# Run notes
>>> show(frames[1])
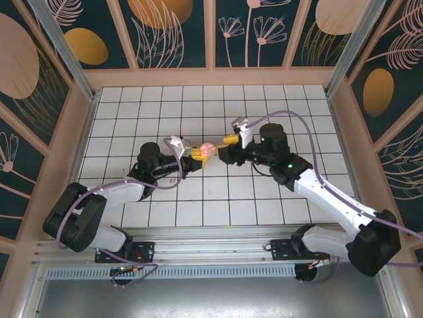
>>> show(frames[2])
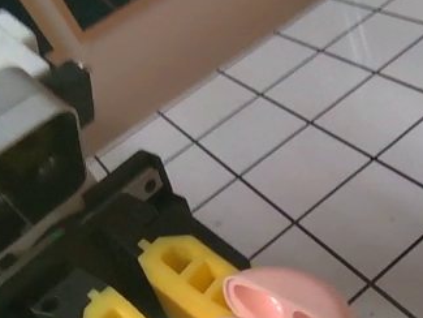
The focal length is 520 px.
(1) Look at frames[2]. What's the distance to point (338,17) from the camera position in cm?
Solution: About 70.2 centimetres
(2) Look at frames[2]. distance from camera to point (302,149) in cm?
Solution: About 53.3 centimetres
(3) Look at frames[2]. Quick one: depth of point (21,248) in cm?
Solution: About 19.0 centimetres
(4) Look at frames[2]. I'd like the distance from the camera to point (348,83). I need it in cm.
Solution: About 58.5 centimetres
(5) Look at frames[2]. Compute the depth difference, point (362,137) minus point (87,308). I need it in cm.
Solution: About 34.4 centimetres
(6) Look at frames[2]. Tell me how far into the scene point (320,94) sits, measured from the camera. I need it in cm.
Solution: About 59.0 centimetres
